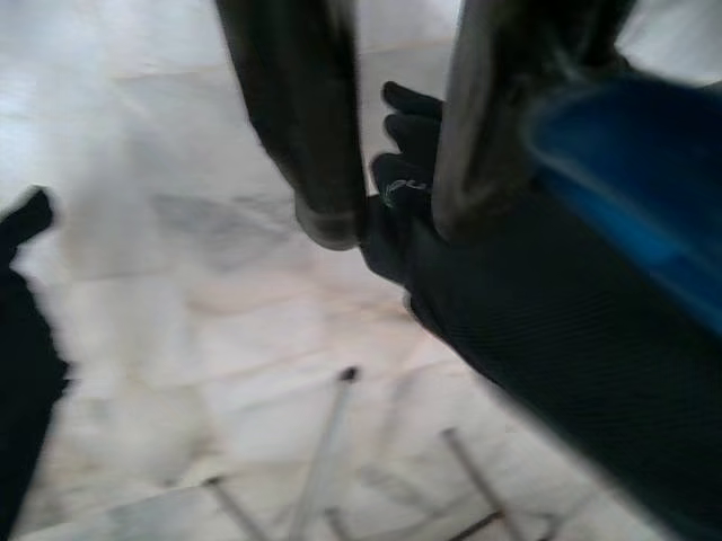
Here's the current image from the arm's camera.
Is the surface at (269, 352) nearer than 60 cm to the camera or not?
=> no
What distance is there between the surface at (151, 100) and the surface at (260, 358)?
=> approx. 49.8 cm
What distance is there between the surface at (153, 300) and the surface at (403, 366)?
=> approx. 51.6 cm
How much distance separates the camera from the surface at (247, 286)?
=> approx. 81.8 cm
